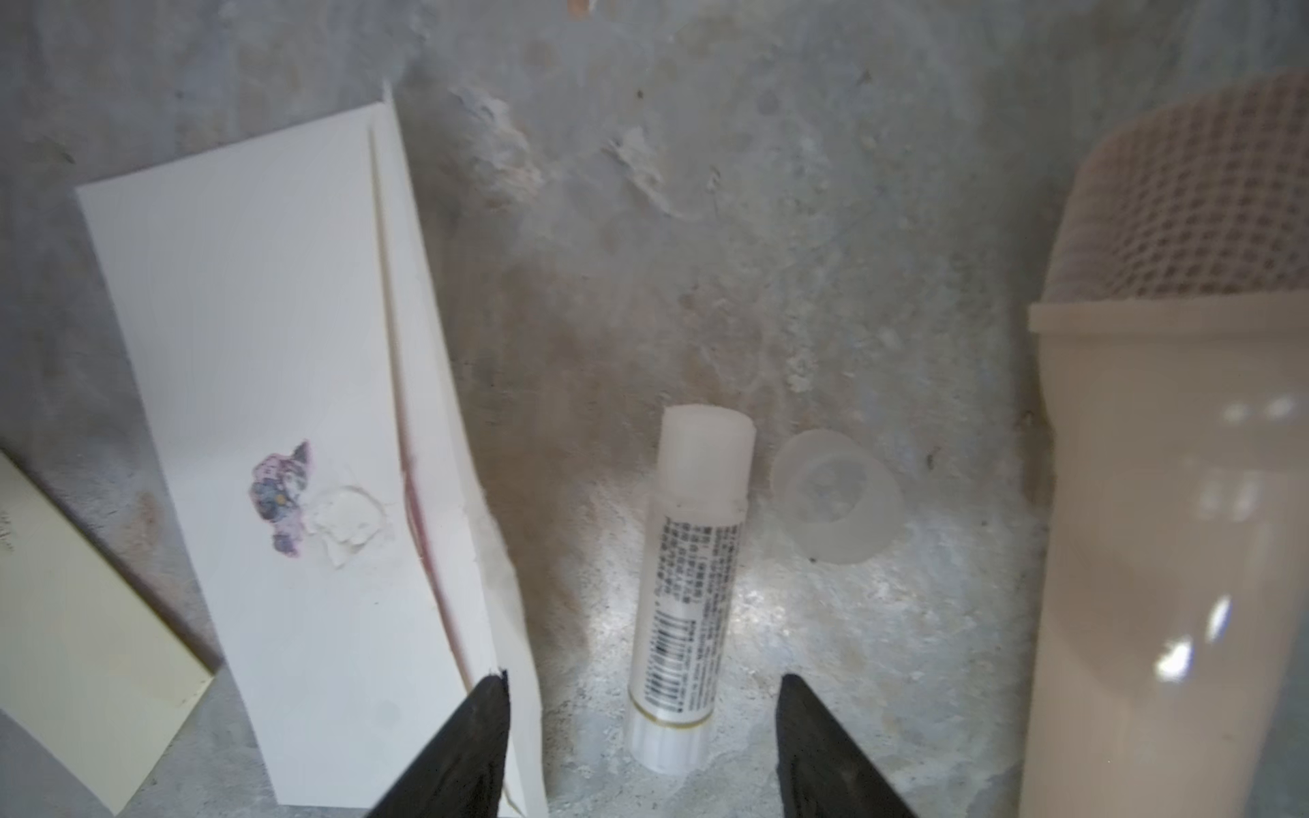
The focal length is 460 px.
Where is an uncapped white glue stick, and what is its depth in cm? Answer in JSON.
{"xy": [682, 567], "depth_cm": 11.5}
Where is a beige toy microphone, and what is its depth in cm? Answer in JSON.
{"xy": [1169, 495], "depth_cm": 8.2}
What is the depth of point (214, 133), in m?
0.138
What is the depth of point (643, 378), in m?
0.130
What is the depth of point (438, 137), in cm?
12.7
